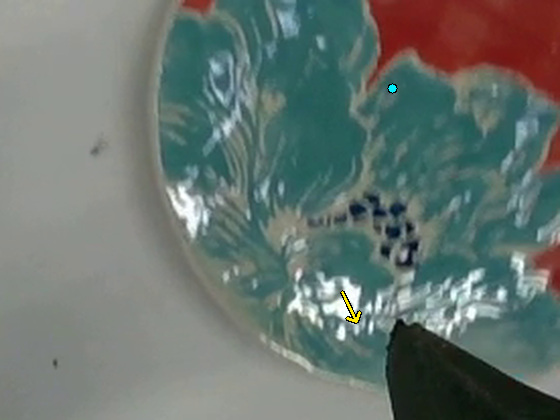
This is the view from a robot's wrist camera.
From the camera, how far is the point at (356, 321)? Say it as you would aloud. Thirty-two centimetres.
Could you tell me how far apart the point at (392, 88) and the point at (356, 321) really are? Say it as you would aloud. Nine centimetres.
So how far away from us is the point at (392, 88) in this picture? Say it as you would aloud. Thirty-one centimetres.
